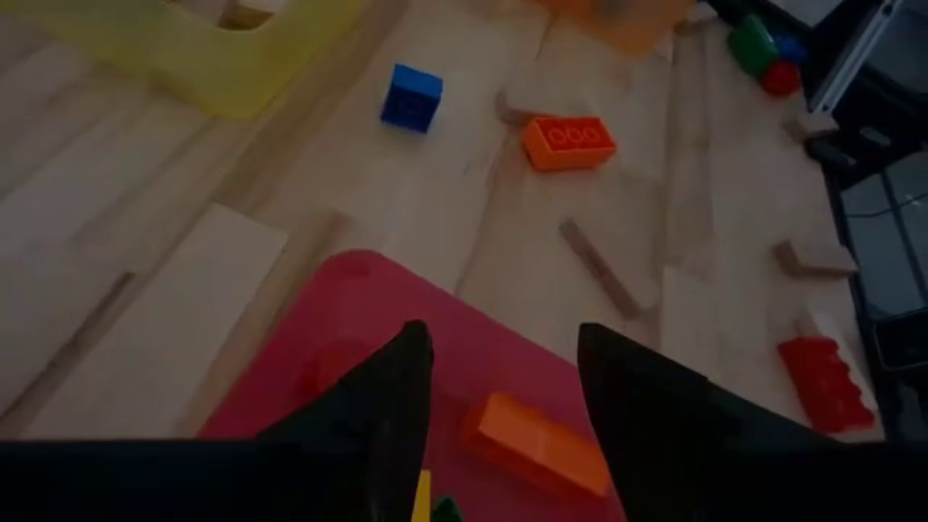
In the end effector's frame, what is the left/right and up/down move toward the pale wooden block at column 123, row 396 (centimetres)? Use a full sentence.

The in-plane displacement from the gripper axis to the pale wooden block at column 123, row 396 amounts to 15.0 centimeters to the left and 5.9 centimeters down.

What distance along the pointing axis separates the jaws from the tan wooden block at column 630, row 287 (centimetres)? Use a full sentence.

The forward offset of the tan wooden block at column 630, row 287 from the gripper's fingertips along the approach axis is 18.0 centimeters.

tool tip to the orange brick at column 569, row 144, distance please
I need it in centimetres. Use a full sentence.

The orange brick at column 569, row 144 sits 25.6 centimeters from the gripper's fingertips.

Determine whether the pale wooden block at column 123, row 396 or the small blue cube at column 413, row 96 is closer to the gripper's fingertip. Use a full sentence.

When the pale wooden block at column 123, row 396 and the small blue cube at column 413, row 96 are compared by distance to the fingertips, the closer is the pale wooden block.

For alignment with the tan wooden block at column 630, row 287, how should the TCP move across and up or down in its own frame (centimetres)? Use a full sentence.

The alignment correction needed for the tan wooden block at column 630, row 287 in the gripper frame is 9.3 centimeters to the right and 6.1 centimeters down.

